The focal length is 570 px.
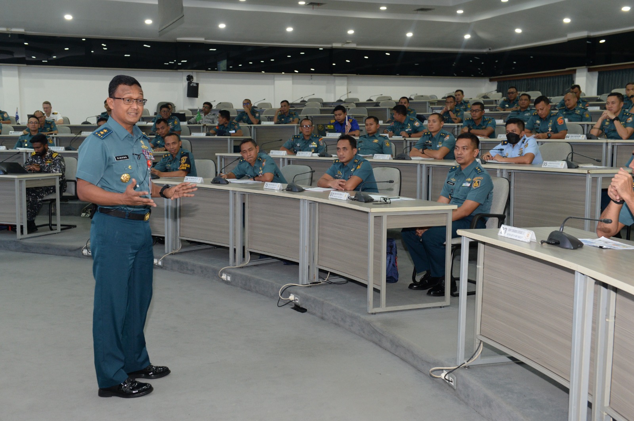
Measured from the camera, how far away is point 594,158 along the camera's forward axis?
579cm

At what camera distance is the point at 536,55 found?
49.4 ft

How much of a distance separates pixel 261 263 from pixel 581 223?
2.45 metres

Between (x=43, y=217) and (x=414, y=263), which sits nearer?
(x=414, y=263)

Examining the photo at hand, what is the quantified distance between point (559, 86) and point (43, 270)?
45.2 feet

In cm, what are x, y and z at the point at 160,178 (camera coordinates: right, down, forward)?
(-141, -29, 511)

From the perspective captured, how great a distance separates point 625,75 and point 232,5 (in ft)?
30.3

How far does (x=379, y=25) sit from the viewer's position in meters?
13.3

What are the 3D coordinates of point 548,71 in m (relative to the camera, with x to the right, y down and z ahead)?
(6.01, -3.62, 14.75)

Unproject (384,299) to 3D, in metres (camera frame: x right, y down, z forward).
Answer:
(0.38, 0.51, 3.21)

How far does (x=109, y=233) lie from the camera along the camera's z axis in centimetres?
228

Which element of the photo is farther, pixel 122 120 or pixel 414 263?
pixel 414 263

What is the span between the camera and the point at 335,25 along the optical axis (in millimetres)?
13109

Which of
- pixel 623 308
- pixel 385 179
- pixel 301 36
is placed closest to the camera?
pixel 623 308

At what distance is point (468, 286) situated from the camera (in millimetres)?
3639

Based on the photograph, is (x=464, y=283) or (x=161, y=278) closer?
(x=464, y=283)

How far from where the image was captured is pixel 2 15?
1181 centimetres

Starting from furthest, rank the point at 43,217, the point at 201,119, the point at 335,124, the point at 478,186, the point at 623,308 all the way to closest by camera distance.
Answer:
the point at 201,119, the point at 335,124, the point at 43,217, the point at 478,186, the point at 623,308

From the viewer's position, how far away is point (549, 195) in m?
4.44

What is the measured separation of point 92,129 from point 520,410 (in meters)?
9.14

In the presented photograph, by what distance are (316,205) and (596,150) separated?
360cm

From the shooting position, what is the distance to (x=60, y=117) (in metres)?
11.7

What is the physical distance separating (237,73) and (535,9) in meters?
7.48
